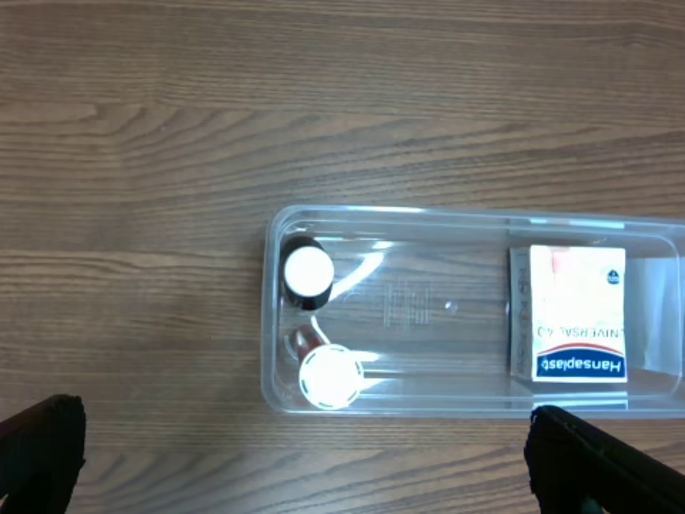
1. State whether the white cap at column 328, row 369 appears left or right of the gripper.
right
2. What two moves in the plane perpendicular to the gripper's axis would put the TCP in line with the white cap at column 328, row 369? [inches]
0.5 in to the right and 3.4 in down
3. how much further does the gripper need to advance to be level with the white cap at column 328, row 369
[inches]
4.8 in
